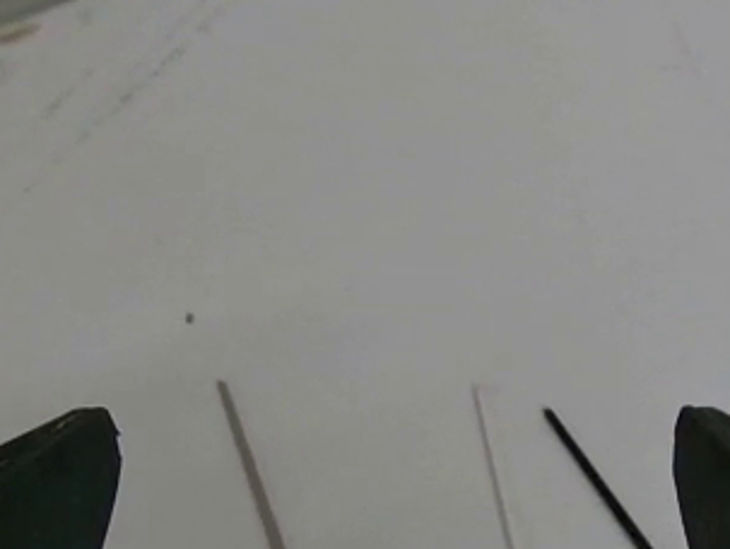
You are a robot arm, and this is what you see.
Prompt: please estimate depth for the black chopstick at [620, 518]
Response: I'd say 322mm.

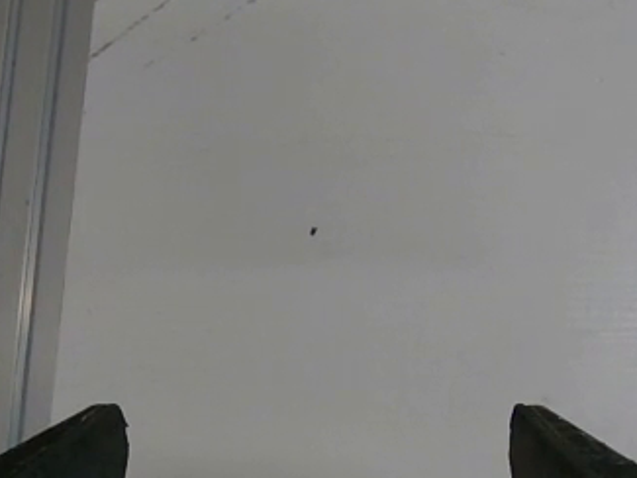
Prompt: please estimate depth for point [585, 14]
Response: I'd say 375mm.

